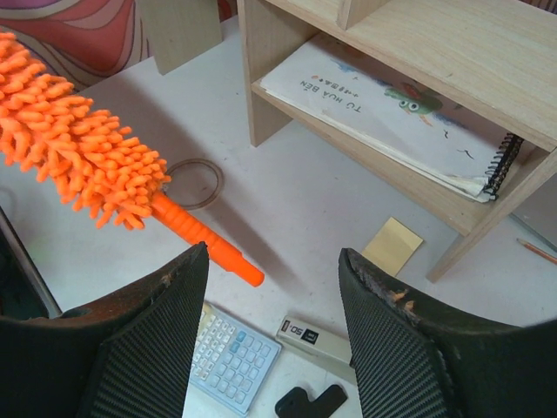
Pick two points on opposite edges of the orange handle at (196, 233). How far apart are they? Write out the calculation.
Physical span ≈ 13.3 cm
Opposite edges: (152, 200), (261, 282)
Span in the image = sqrt((261 - 152)^2 + (282 - 200)^2) = 136 px
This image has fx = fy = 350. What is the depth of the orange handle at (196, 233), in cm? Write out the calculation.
Depth = focal length * physical span / span in the image = 350 * 13.3 / 136 = 34.2 cm
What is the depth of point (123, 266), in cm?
44.4
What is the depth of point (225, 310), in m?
0.415
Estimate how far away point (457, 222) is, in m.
0.340
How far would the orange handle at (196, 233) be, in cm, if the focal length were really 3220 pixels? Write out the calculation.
Depth = focal length * physical span / span in the image = 3220 * 13.3 / 136 = 314.9 cm
